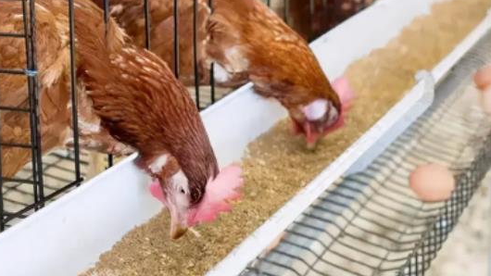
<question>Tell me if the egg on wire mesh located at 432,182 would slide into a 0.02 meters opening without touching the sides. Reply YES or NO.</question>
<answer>NO</answer>
